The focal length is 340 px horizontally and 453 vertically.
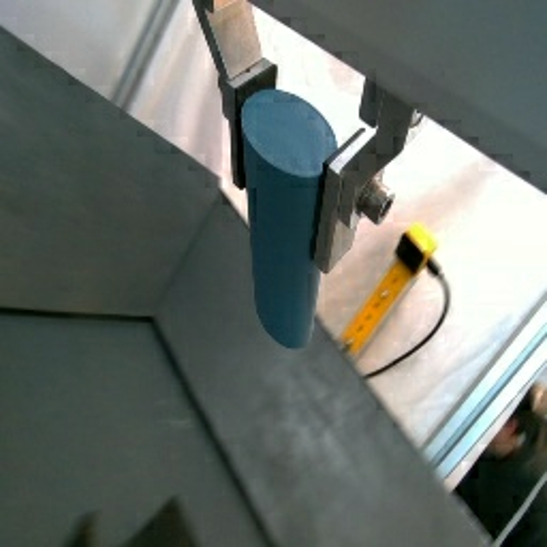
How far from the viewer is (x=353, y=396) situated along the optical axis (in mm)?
460

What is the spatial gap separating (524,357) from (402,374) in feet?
0.53

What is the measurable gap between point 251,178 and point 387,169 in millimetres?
508

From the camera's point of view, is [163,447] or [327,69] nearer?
[163,447]

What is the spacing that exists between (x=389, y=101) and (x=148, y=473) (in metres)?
0.34

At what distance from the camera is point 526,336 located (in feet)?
1.45

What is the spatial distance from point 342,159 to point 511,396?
0.47 m

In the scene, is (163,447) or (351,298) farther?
(351,298)

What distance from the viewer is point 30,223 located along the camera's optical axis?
13.52 inches

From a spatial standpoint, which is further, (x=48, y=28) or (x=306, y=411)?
(x=48, y=28)

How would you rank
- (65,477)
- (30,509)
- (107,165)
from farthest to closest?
(107,165)
(65,477)
(30,509)

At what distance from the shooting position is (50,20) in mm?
744

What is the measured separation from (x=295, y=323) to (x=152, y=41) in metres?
0.90

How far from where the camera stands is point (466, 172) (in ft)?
1.73

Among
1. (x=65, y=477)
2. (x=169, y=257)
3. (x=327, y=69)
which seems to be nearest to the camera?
(x=65, y=477)

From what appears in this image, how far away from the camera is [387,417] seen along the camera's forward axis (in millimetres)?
452

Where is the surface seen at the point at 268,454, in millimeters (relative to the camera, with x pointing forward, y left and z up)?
(413, -1, -165)

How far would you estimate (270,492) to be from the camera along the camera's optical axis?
393 mm

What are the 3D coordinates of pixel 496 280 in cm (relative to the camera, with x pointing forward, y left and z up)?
(49.1, -34.1, -0.6)

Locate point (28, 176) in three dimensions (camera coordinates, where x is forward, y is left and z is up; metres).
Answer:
(0.342, 0.246, 0.077)

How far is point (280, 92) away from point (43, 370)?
0.32m

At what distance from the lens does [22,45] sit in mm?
339

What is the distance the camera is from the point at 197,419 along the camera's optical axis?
428 millimetres
